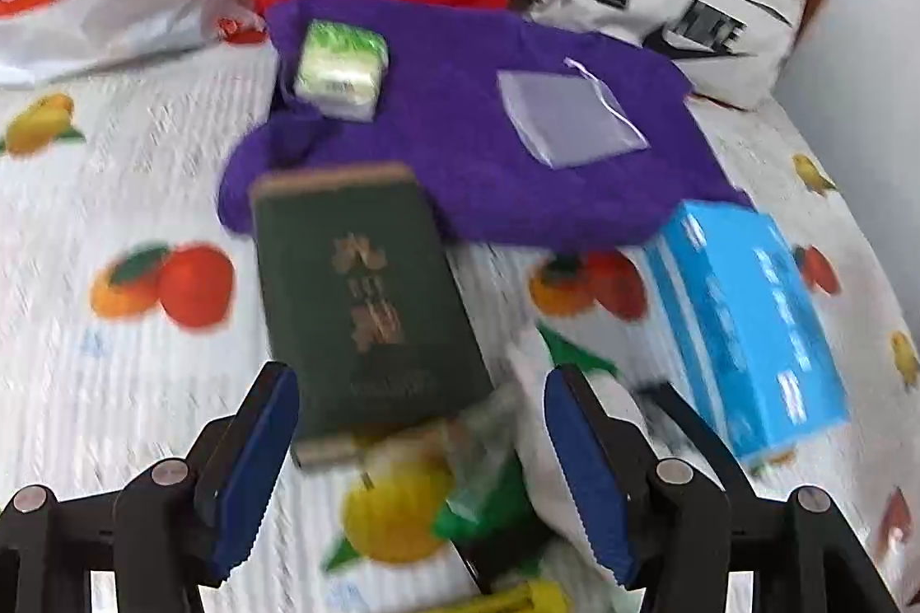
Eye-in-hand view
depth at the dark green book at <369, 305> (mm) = 192
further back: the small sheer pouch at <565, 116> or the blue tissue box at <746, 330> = small sheer pouch
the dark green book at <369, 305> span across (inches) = 3.0
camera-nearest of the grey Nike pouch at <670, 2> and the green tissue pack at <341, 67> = green tissue pack
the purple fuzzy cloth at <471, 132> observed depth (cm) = 34.6
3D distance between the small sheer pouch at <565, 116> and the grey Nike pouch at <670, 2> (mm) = 180
